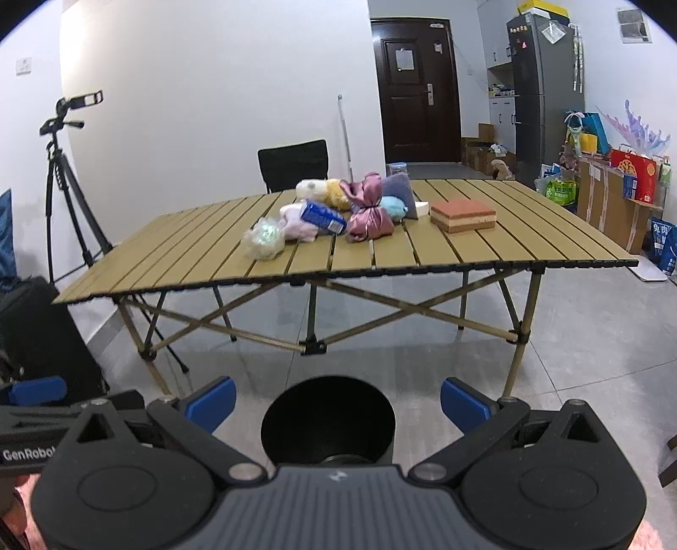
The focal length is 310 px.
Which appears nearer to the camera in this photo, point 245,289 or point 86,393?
point 86,393

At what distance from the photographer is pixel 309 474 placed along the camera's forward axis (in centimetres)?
5.5

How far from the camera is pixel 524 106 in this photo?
2158mm

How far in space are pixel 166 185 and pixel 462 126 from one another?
12.267 feet

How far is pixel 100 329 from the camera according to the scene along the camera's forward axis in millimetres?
1163

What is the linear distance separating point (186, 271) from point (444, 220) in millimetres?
440

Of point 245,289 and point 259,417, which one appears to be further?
point 245,289

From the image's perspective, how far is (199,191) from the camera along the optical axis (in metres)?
2.046

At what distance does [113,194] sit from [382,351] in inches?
100.41

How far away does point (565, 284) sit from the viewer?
117.9 centimetres

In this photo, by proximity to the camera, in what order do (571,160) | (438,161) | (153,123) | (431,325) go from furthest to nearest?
(438,161)
(571,160)
(153,123)
(431,325)

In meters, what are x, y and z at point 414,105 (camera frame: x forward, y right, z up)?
(3.516, 0.992, 2.683)

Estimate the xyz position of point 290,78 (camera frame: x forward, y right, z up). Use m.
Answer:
(1.607, -0.322, 1.459)

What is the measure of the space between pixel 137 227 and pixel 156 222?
1756 mm

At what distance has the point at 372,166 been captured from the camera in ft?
6.322

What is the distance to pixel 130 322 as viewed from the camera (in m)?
0.575

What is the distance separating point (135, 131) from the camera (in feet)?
5.735

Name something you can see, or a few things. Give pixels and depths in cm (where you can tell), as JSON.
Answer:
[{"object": "blue carton", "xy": [324, 217], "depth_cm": 49.9}, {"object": "brick-like block", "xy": [463, 216], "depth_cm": 47.3}, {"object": "crumpled clear plastic bag", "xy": [263, 239]}, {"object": "black round bin", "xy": [328, 419], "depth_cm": 61.9}, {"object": "black chair", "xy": [294, 165], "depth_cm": 150.3}, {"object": "slatted folding table", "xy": [191, 254], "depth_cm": 55.5}]
